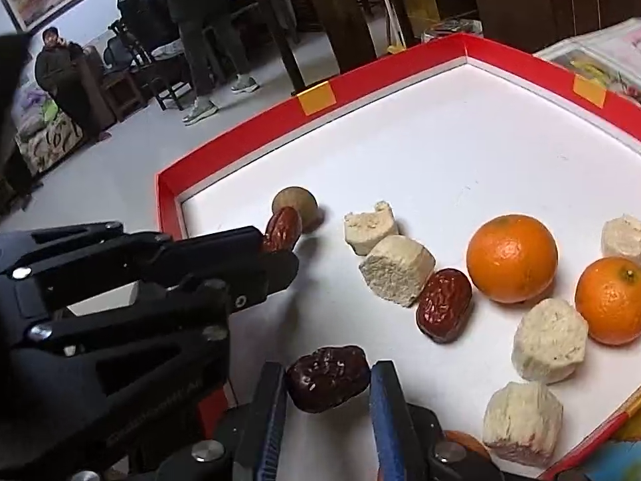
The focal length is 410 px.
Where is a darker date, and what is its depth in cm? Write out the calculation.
Location: (328, 378)
Edges: (316, 350), (340, 405)
Size in pixels = √((340 - 316)² + (405 - 350)²) = 60 px
Real size ≈ 1.8 cm
Depth = focal length × real size / size in pixels = 410 × 1.8 / 60 = 12.3 cm
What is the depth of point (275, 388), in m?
0.104
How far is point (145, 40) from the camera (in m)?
2.724
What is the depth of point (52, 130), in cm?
322.5
